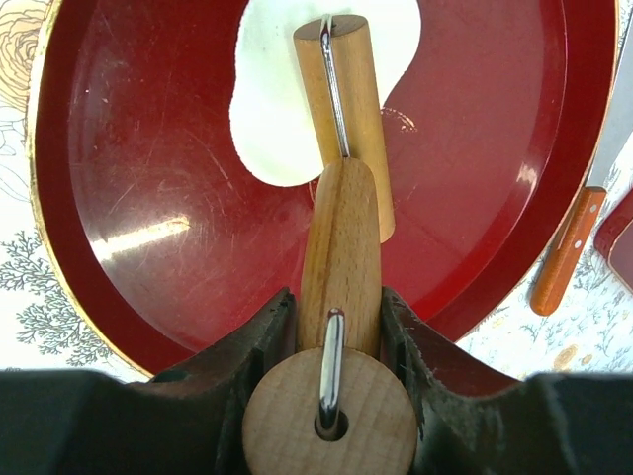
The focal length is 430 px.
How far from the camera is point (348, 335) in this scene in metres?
0.11

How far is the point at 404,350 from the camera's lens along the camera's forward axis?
0.09 metres

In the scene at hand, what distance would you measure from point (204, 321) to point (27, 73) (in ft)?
0.45

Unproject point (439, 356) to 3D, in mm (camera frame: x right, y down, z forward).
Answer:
(25, 24, 84)

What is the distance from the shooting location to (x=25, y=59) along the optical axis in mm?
155

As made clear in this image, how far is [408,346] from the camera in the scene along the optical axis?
3.55 inches

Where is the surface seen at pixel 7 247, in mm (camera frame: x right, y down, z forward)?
(-129, 4, 183)

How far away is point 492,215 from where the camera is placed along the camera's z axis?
0.29 m

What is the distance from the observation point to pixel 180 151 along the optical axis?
0.19 m

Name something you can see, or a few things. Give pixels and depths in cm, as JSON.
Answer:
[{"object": "round red plate", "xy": [159, 228], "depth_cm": 20.2}]

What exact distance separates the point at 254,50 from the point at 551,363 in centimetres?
45.7

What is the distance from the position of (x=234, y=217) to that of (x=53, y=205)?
0.08m

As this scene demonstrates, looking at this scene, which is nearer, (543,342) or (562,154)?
(562,154)

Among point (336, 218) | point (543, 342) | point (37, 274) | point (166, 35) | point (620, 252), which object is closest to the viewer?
point (336, 218)

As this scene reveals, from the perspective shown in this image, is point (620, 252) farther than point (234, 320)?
Yes

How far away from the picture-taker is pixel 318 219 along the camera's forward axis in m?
0.14

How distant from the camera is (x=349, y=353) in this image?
9.2cm

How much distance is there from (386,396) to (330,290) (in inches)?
1.58
